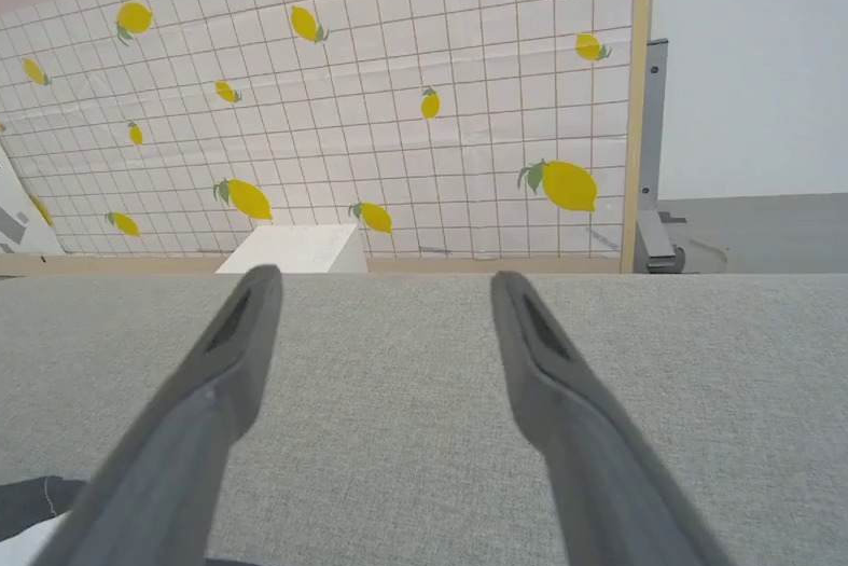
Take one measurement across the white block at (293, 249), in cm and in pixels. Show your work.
True size ≈ 24.0 cm
Edge pixels: (235, 250), (362, 248)
Apparent size = √((362 − 235)² + (250 − 248)²) = 127 px
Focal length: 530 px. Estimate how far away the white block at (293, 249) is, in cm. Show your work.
Distance = focal length × true size ÷ apparent size = 530 × 24.0 ÷ 127 = 100.2 cm
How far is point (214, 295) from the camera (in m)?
0.459
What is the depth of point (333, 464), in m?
0.272
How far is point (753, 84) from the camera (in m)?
0.830
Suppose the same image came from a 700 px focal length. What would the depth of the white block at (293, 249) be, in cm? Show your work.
Distance = focal length × true size ÷ apparent size = 700 × 24.0 ÷ 127 = 132.3 cm
